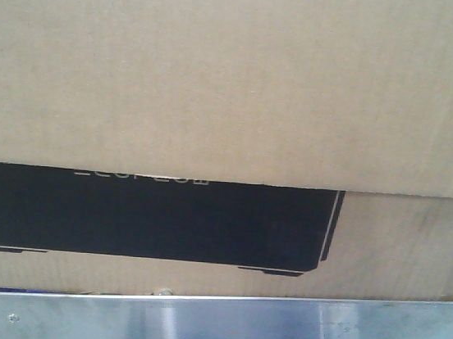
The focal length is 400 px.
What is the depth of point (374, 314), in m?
0.30
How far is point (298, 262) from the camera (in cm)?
28.1
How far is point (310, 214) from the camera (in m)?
0.26
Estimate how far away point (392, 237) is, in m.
0.27
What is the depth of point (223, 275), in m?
0.29
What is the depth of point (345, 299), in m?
0.29
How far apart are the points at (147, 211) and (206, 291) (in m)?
0.08
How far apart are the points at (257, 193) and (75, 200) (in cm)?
11.8
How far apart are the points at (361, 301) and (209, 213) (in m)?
0.13
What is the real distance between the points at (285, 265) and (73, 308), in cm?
16.4
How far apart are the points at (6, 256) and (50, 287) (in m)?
0.04
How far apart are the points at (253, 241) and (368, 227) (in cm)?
7.6
